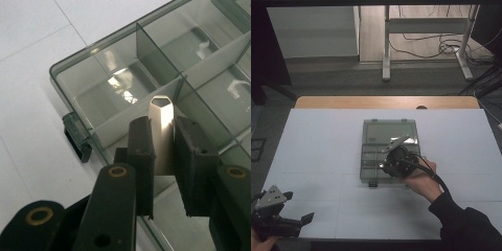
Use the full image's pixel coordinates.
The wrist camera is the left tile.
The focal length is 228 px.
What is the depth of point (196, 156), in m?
0.073
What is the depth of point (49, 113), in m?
0.170
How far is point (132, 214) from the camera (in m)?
0.055
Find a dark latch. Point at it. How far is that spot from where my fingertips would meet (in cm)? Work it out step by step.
Where the fingertips would meet: pixel (159, 142), depth ~ 11.2 cm
Dark latch: pixel (78, 137), depth ~ 13.4 cm
Forward = object depth - fingertip depth = 13.4 - 11.2 = 2.2 cm
Right of the fingertips ~ -4.6 cm
Down from the fingertips ~ -0.1 cm
Straight-line distance = sqrt(forward**2 + right**2 + down**2) = sqrt(2.2**2 + (-4.6)**2 + (-0.1)**2) = 5.1 cm
